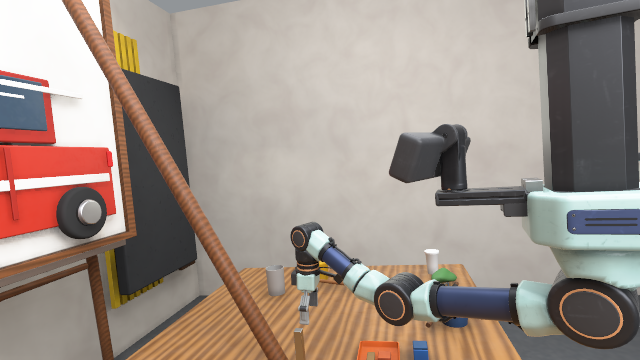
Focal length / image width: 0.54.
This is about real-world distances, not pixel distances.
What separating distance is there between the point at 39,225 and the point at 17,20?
82.5cm

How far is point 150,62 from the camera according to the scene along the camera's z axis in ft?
11.194

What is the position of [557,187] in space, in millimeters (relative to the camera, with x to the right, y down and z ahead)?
(370, 12, 548)

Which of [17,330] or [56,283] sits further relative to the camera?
[56,283]

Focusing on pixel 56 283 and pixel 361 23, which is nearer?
pixel 56 283

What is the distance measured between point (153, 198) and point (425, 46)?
279.1 centimetres

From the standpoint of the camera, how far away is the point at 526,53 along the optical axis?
3.105 metres

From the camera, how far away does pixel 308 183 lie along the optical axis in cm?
360.1

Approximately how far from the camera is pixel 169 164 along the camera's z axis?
3.702ft

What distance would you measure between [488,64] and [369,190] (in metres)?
1.571

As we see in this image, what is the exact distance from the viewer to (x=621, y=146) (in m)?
0.500

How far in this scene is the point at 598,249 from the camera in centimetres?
49.3

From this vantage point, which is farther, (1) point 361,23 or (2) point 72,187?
(1) point 361,23

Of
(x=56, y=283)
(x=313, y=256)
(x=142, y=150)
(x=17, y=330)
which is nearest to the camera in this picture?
(x=313, y=256)

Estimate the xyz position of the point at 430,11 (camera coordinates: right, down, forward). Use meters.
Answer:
(1.018, -1.552, 3.241)

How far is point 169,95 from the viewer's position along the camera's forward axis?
3310 millimetres

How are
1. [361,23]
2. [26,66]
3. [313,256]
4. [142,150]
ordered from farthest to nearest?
[361,23], [142,150], [26,66], [313,256]

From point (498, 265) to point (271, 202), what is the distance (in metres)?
2.286

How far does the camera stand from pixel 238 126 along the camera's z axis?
3.711 m

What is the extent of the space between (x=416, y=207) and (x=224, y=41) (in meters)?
2.594

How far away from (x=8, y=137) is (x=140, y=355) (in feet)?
3.100

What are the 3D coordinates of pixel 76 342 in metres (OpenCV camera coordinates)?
(-1.692, 1.129, 2.443)

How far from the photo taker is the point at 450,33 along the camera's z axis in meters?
3.220
